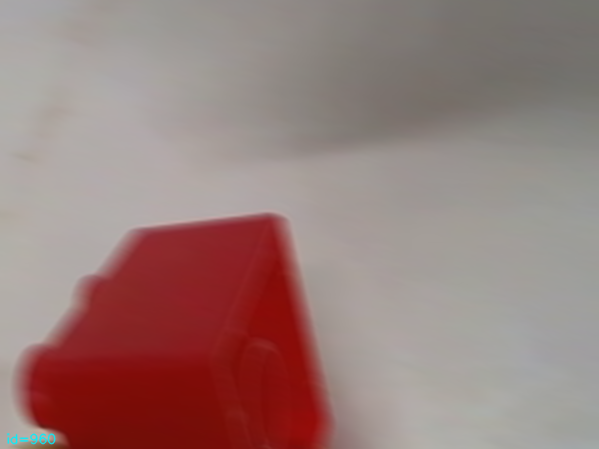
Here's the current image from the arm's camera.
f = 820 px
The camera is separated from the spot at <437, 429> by 152mm.
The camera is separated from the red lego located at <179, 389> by 76mm.
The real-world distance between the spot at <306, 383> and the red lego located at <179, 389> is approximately 31mm.
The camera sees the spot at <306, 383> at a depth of 104mm.
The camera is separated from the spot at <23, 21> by 152mm.
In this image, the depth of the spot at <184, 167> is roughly 152mm.
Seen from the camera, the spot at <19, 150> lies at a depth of 159mm.
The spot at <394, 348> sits 151mm from the camera.
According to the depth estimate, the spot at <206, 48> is 146mm from the camera.
